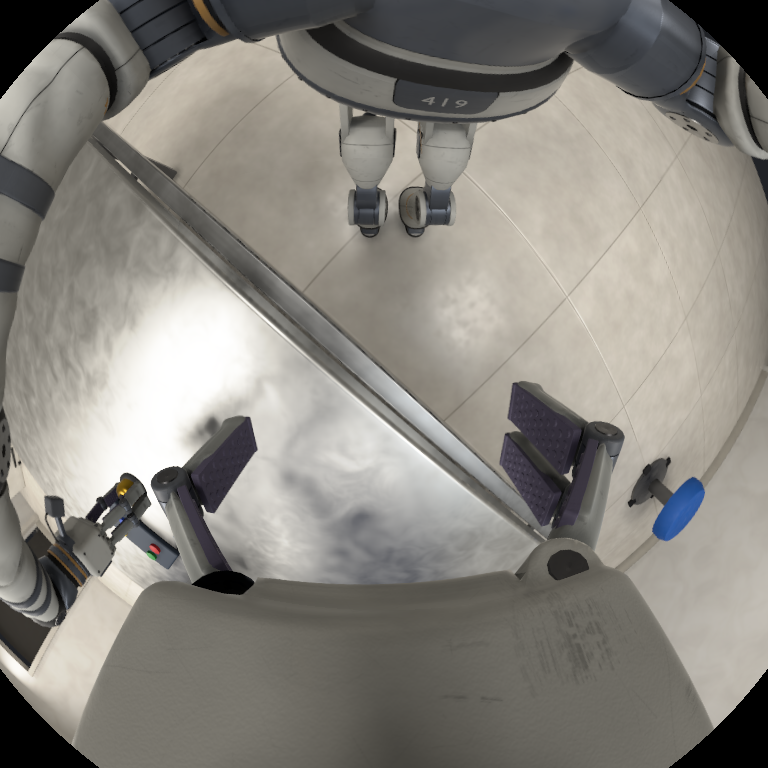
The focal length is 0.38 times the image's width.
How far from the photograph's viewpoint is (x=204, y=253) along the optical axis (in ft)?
0.970

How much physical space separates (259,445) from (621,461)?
2.068 meters

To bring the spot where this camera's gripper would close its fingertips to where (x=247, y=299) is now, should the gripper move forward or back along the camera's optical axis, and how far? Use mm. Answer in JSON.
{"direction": "forward", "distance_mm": 185}

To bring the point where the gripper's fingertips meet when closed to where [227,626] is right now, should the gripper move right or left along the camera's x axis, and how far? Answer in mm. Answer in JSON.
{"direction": "left", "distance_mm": 18}

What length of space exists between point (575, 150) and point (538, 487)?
1.587 metres

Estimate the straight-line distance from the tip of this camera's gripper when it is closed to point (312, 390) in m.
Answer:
0.240

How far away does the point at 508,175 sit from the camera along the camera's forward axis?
2.923 feet

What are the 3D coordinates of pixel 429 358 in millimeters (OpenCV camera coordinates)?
(183, -103, 1147)

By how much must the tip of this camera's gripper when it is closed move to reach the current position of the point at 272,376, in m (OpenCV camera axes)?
(-0.138, -0.031, 0.215)

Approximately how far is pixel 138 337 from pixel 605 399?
71.91 inches

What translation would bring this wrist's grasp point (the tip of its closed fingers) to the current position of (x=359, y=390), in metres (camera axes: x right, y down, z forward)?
(-0.030, -0.013, 0.240)

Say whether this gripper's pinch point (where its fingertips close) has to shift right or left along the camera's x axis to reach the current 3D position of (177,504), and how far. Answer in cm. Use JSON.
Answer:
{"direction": "left", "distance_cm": 6.0}

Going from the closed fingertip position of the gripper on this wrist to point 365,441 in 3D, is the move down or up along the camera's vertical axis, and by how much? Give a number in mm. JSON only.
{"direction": "down", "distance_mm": 55}

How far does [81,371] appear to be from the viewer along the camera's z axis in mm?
327

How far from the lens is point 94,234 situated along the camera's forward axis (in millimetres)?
252

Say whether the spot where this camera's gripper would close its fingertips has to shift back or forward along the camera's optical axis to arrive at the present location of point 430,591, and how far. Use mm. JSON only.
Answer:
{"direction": "back", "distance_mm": 93}

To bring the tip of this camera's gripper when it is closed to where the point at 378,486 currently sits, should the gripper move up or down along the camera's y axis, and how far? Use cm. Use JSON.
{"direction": "down", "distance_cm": 12.8}

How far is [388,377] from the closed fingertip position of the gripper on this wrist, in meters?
0.275

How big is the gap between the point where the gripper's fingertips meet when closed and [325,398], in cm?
23.8

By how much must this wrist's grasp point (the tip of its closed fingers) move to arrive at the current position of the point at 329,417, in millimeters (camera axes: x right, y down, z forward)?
(-68, 21, 236)
